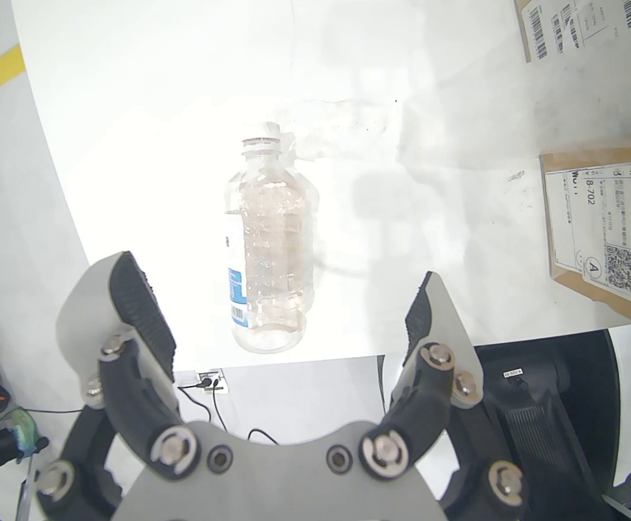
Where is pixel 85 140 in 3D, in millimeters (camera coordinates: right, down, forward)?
(-236, -124, 257)

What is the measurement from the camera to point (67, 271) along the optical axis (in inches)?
38.52

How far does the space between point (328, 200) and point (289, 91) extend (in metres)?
0.098

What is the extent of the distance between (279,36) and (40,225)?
125.3 centimetres

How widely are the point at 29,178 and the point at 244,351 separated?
1.221 metres

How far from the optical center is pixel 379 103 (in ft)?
0.764

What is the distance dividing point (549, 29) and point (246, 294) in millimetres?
275

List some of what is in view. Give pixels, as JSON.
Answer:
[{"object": "clear plastic bottle", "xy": [267, 254]}]

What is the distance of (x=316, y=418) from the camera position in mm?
1028

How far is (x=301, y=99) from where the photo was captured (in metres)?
0.236

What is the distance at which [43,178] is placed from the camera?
89.0 centimetres

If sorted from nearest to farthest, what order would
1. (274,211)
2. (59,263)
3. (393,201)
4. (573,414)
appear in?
1. (274,211)
2. (393,201)
3. (573,414)
4. (59,263)

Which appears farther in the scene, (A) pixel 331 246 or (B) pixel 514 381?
(B) pixel 514 381

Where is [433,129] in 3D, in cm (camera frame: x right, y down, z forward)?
(9.5, -10.6, 23.5)

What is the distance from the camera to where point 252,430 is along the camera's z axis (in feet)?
3.494

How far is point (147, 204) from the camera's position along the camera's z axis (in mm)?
270

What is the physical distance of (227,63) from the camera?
231mm

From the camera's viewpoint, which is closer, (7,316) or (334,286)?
(334,286)
